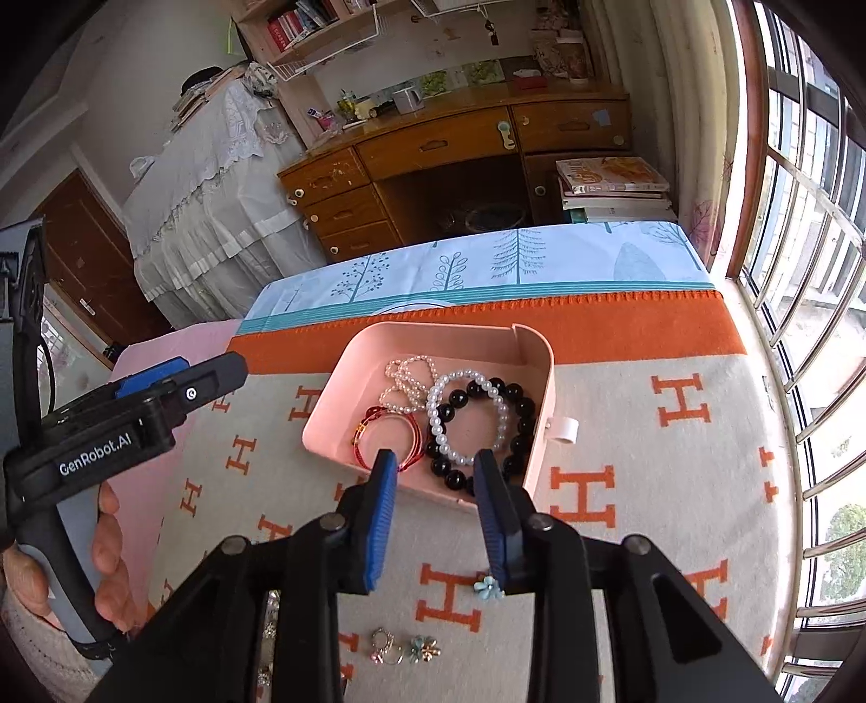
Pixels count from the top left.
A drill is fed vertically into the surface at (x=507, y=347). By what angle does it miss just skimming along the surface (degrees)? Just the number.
3
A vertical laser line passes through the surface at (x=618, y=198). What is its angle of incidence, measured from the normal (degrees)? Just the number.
83
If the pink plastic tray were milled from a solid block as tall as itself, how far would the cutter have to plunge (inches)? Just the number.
1.7
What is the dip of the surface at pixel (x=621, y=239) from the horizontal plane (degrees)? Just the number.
0
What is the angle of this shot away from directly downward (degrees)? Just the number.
43
